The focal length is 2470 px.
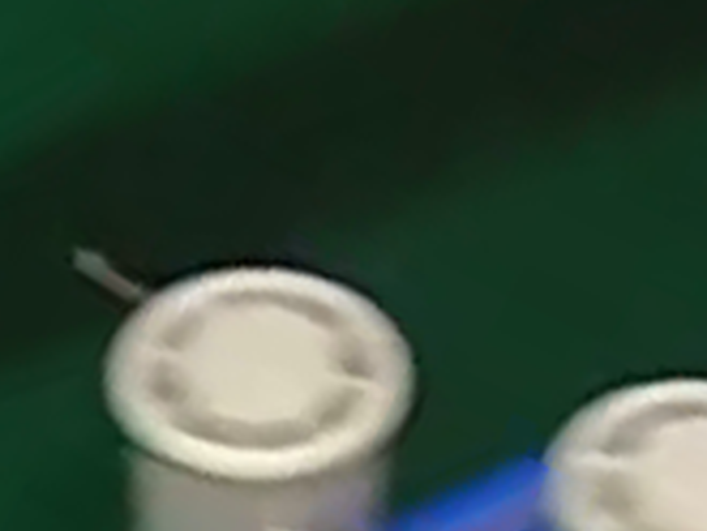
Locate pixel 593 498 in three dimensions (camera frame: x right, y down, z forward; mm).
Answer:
(47, 46, 483)

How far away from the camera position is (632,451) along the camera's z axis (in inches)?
19.36

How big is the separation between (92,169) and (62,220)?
3.2cm

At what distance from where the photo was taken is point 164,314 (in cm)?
52.8

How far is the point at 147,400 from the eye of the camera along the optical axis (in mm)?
508

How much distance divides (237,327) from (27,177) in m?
0.450

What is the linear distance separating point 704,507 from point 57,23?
0.490 metres

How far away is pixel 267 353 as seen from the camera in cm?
51.9

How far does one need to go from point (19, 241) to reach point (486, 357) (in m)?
0.190

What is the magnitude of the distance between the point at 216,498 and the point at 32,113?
18.15 inches

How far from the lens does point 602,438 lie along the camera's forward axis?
1.628 ft

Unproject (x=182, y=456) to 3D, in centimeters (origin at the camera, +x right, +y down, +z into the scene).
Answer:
(-3.4, 3.8, 49.8)

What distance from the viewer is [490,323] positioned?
0.962 m

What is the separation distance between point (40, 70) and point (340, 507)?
0.458 metres

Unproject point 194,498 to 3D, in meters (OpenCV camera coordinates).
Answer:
(-0.032, 0.047, 0.503)

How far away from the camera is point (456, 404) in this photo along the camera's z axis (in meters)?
1.013

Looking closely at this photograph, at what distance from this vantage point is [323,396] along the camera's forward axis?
0.508m

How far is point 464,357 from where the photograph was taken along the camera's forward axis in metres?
0.988
